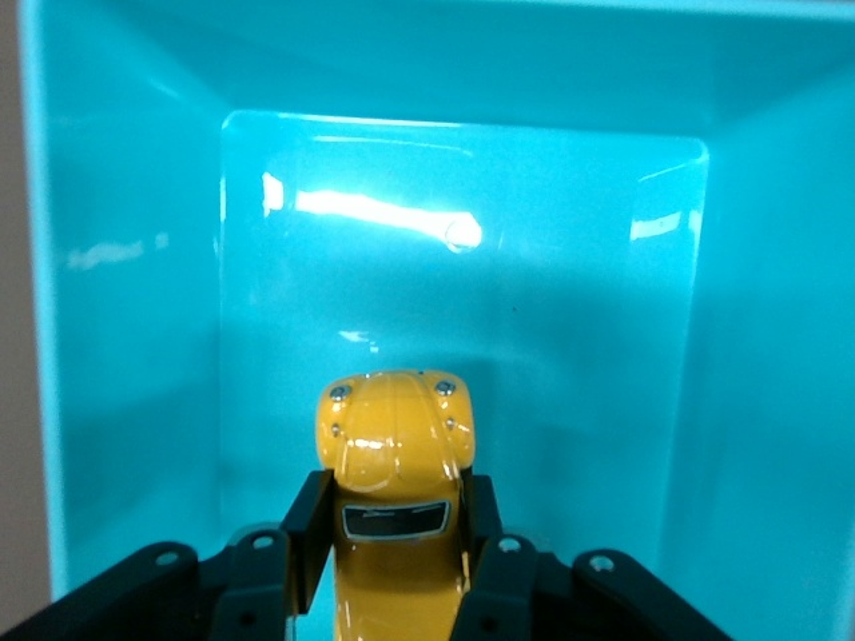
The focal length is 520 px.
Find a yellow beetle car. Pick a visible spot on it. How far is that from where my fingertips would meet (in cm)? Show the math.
Where the fingertips would meet: at (399, 521), depth ≈ 16.4 cm
Yellow beetle car: at (396, 430), depth ≈ 14.8 cm
Forward = object depth - fingertip depth = 14.8 - 16.4 = -1.6 cm
Right of the fingertips ≈ 0.0 cm
Down from the fingertips ≈ -3.2 cm
Distance = sqrt(forward^2 + right^2 + down^2) = sqrt((-1.6)^2 + 0.0^2 + (-3.2)^2) = 3.6 cm
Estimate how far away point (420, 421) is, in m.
0.150
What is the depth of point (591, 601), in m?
0.104
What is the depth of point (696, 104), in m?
0.191
